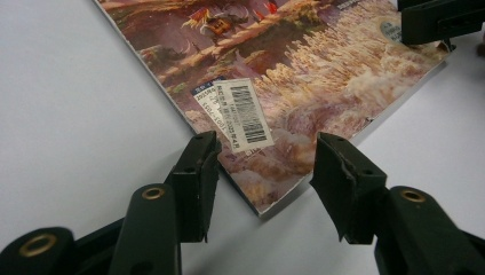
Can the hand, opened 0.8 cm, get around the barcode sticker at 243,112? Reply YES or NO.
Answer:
NO
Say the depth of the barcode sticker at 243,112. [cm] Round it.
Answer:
Maybe 12 cm.
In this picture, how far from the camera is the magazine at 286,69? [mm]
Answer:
Roughly 140 mm.
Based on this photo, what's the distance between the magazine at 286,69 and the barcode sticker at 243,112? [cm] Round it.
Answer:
roughly 4 cm
